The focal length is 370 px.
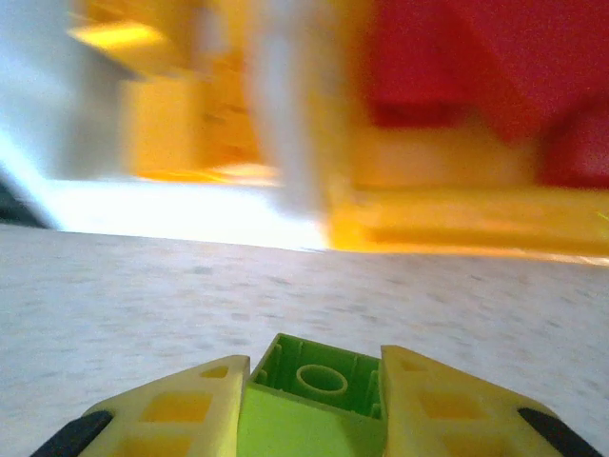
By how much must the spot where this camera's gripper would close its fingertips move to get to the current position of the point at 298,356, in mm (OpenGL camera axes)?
(-4, 0, -11)

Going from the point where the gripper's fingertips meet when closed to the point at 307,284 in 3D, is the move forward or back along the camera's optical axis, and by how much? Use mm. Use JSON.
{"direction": "forward", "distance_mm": 74}

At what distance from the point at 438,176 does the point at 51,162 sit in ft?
0.510

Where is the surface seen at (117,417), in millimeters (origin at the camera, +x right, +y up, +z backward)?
(-31, -31, -61)

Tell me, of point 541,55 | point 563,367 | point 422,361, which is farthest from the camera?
point 563,367

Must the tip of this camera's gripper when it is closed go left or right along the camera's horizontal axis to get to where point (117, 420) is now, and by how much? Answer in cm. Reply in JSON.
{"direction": "left", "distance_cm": 3.2}

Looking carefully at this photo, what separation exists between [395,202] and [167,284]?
0.126m

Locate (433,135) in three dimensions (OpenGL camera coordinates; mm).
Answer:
(52, 39, -151)

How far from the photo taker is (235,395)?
68 millimetres

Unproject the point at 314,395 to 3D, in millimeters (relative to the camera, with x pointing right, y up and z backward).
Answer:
(2, -40, -91)

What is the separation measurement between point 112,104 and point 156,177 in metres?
0.057

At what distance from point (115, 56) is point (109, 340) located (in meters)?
0.139

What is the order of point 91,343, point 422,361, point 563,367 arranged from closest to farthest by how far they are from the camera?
1. point 422,361
2. point 563,367
3. point 91,343

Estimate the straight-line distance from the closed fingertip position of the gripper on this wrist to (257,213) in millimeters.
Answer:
59

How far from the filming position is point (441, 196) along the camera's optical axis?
0.362 ft

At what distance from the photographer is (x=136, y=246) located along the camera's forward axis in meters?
0.191

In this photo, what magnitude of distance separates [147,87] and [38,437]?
199 mm

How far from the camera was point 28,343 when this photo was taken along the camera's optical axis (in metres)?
0.208

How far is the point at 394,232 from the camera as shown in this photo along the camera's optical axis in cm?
12.1

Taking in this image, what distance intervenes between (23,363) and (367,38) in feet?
0.798

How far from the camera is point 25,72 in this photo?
136 mm

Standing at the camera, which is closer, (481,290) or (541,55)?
(541,55)

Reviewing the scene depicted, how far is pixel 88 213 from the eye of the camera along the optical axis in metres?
0.152

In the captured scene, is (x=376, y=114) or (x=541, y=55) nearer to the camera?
(x=541, y=55)

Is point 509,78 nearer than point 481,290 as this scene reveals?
Yes

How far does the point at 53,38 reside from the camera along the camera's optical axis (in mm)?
145

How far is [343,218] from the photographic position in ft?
0.385
